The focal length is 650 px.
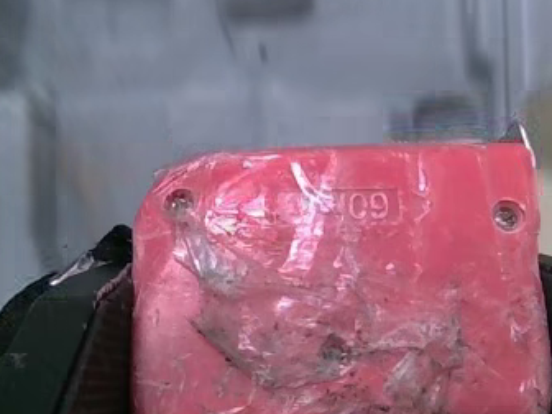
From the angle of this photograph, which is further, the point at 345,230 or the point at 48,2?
the point at 48,2

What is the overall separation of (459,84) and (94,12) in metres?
0.084

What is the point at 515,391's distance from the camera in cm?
7.9

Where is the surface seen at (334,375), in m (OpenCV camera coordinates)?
(0.007, 0.021, 0.080)

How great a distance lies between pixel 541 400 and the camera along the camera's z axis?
0.080 meters

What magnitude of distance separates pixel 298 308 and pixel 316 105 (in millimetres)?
68

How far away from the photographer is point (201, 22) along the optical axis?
0.478ft

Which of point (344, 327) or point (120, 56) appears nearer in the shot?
point (344, 327)

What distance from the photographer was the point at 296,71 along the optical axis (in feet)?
0.466

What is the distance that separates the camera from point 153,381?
81mm

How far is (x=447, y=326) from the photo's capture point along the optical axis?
81mm

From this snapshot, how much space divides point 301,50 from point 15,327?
9.2cm

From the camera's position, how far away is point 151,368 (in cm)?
8.2

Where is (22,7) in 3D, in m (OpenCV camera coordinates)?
(-0.058, -0.045, 0.147)

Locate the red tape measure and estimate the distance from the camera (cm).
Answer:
(335,355), 8.0 cm

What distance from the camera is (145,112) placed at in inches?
5.71
